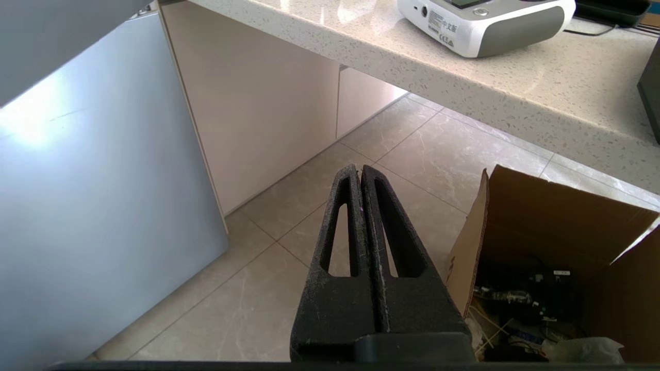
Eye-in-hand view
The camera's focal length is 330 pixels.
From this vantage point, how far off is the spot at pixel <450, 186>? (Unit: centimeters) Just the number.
143.7

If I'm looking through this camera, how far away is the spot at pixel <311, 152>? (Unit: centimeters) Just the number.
139.8

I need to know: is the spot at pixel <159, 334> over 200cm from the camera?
No

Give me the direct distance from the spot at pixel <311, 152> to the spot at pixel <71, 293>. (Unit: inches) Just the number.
35.6

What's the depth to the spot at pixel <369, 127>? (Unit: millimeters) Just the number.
1702

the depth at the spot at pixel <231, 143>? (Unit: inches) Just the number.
40.7

